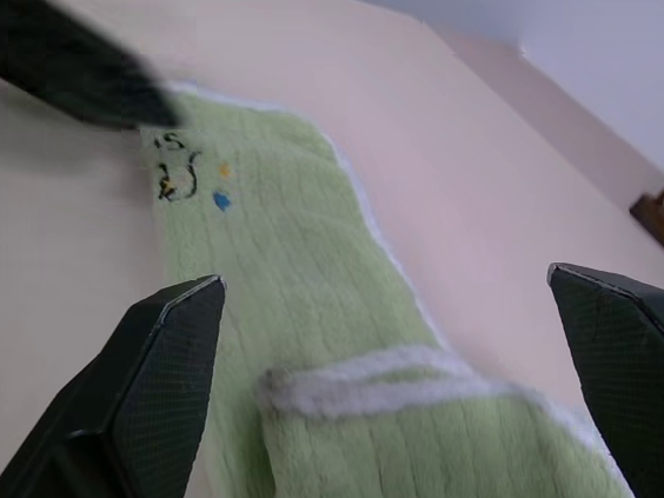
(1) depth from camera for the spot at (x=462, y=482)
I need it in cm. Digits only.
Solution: 13.0
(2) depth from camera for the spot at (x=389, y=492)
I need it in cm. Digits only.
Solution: 12.5
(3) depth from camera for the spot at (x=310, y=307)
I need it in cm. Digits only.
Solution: 18.2
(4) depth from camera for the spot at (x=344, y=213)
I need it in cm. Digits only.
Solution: 24.2
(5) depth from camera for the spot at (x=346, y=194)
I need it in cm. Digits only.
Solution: 25.6
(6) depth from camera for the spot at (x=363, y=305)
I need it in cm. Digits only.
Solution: 19.1
